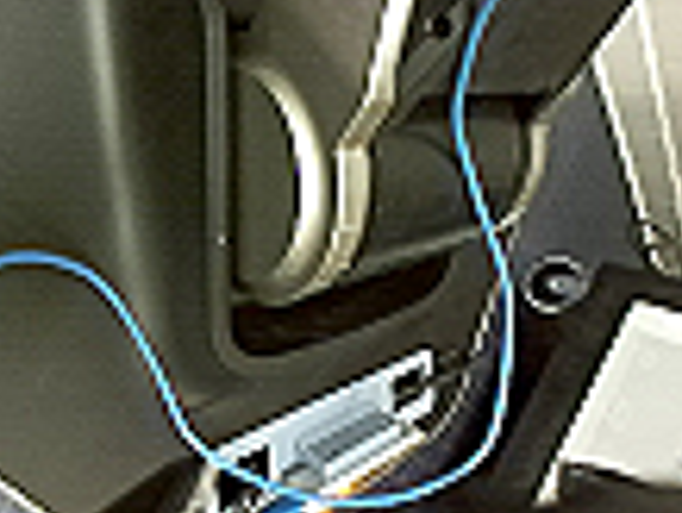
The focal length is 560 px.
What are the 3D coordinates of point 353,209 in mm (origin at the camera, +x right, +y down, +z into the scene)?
(4, -19, 231)

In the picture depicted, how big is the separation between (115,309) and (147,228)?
4.1 cm

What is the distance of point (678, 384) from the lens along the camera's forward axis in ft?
3.51

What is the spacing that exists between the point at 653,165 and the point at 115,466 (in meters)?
1.63

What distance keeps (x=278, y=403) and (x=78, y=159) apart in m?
0.18

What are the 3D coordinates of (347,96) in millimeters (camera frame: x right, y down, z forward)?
(2, -60, 213)

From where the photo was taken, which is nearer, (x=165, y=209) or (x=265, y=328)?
(x=165, y=209)

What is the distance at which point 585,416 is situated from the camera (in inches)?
43.55

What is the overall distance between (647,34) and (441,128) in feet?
3.84

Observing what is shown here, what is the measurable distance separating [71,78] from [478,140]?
0.622 feet

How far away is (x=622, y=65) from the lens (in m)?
1.32

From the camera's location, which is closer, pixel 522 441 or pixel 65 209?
pixel 65 209

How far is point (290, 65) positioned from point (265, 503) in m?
0.24

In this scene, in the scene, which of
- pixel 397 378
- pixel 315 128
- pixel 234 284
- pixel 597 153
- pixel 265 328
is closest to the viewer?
pixel 315 128

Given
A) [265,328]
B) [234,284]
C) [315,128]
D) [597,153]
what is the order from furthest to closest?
[597,153]
[265,328]
[234,284]
[315,128]

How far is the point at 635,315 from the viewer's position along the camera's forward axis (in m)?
1.15

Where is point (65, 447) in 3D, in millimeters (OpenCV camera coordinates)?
(-127, 88, 244)

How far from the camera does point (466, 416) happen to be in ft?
4.22

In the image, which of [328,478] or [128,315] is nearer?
[128,315]

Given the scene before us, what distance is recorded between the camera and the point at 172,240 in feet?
0.85

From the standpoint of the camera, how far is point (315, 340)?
327 mm

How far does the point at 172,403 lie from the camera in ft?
0.88

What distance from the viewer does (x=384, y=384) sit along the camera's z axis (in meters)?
0.41
